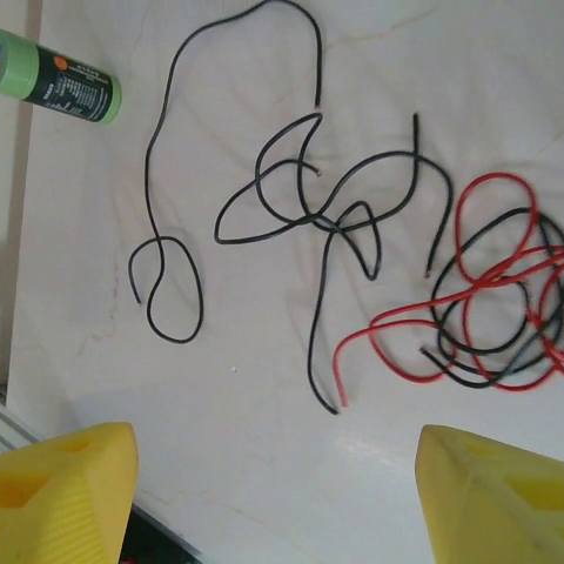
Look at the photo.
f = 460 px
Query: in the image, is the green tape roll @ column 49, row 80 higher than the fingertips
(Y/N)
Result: Y
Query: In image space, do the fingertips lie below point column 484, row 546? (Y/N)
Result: N
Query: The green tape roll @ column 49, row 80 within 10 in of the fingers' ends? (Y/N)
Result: N
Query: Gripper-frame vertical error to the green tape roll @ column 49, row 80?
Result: 2.0 in up
